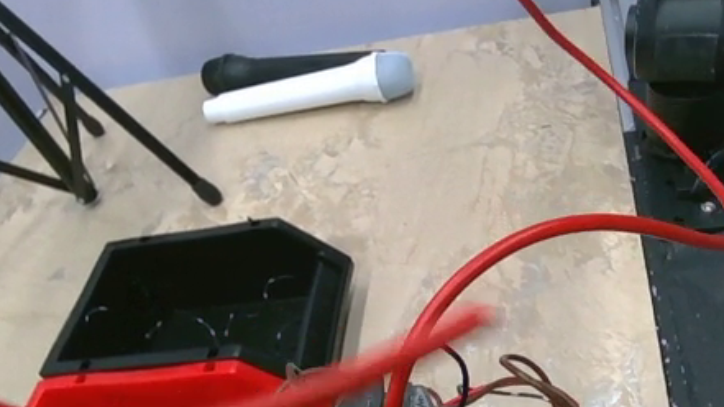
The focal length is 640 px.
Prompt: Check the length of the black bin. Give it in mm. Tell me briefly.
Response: The span of the black bin along its longest direction is 185 millimeters.

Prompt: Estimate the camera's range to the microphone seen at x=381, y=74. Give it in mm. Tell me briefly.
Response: The estimated depth of the microphone seen at x=381, y=74 from the camera is 630 millimeters.

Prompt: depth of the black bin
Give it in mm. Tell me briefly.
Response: The estimated depth of the black bin from the camera is 494 millimeters.

